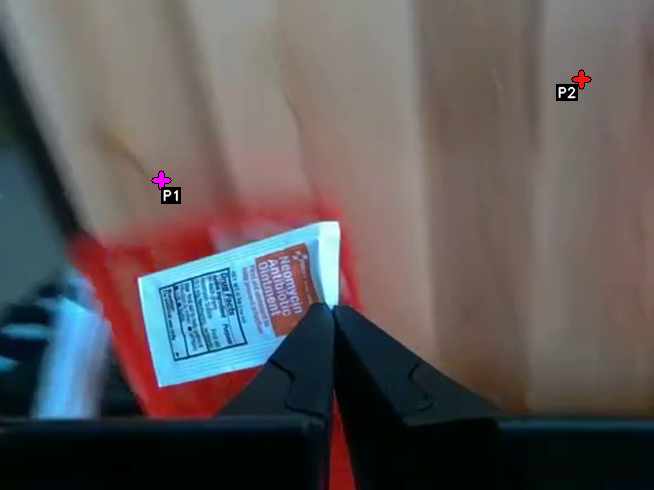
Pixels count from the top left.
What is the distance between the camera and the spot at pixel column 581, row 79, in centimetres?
17.1

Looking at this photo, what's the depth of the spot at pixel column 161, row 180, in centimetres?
21.9

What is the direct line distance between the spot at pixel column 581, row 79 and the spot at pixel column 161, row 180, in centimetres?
18.7

